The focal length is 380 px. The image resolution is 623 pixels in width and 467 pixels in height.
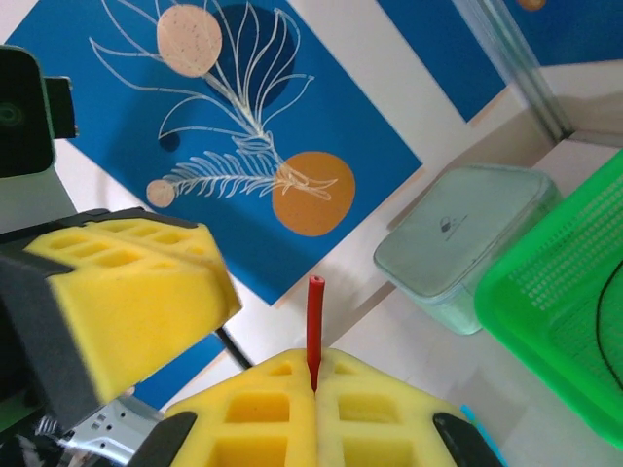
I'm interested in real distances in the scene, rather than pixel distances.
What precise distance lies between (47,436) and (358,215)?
56.7 centimetres

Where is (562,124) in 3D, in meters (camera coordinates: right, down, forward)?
(0.474, -0.206, 0.711)

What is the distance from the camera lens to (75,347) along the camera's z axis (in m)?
0.092

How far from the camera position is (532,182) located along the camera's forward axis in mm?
535

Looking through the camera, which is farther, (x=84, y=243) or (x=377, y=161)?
(x=377, y=161)

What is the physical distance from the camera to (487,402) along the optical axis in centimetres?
46.6

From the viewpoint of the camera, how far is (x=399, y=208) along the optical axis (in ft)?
2.478

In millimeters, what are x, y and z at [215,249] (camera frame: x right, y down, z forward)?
(-27, 5, 110)

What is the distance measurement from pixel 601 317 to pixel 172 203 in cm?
64.8

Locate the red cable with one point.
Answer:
(315, 326)

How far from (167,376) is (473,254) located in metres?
0.655

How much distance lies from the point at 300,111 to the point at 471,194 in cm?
31.9

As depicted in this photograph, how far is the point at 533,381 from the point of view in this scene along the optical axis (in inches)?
17.43

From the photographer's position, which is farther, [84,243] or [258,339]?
[258,339]

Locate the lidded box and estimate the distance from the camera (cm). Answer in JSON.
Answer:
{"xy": [467, 238], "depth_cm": 55.8}

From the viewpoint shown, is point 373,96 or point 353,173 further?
point 353,173

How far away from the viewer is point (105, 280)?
90 millimetres

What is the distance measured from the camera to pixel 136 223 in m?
0.132

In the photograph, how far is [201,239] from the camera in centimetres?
11.7
